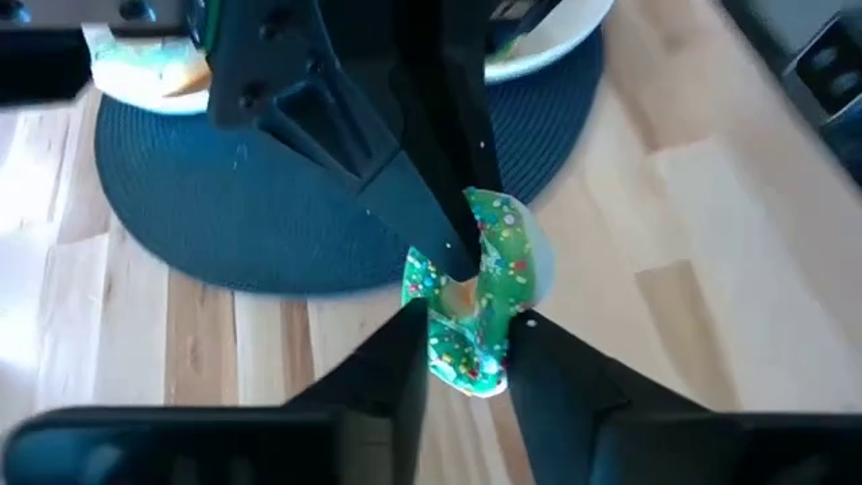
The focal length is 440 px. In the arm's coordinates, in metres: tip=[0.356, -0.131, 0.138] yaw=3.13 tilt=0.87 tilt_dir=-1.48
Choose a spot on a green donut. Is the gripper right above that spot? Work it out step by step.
Green donut: pixel (481, 291)
Spot straight below the gripper: (474, 324)
Offset right in the picture ≈ 0.002 m
Offset up in the picture ≈ 0.007 m
Picture right, in the arm's axes = (cos(yaw), sin(yaw)) = (cos(3.13), sin(3.13)) = (-1.000, 0.012)
Picture up, in the arm's axes = (-sin(yaw), cos(yaw)) = (-0.012, -1.000)
Move = offset right × picture right + offset up × picture up = 0.002 × (-1.000, 0.012) + 0.007 × (-0.012, -1.000) = (-0.002, -0.007) m
Target = tip + move = (0.356, -0.131) + (-0.002, -0.007) = (0.354, -0.138) m
Length of the move = √((-0.002)² + (-0.007)²) = 0.007 m
Lined up (within 0.02 m)? 0.007 < 0.02, so yes
